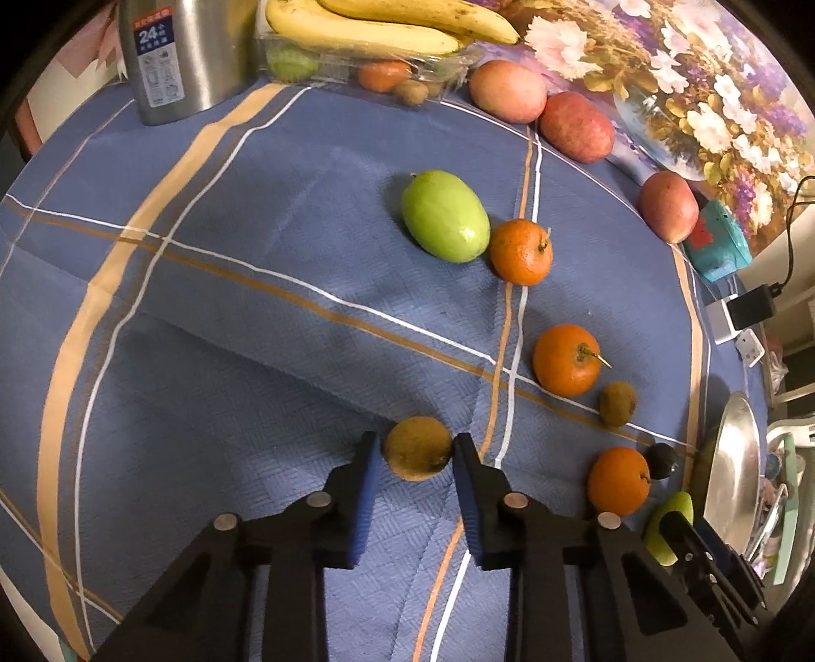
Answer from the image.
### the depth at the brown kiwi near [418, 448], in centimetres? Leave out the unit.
11.3

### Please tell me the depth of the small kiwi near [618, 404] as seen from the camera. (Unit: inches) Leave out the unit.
5.8

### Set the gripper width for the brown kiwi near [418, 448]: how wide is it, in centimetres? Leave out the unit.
2.7

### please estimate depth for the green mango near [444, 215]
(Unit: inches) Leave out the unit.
5.2

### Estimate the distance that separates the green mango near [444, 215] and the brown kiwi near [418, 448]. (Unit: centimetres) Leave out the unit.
10.2

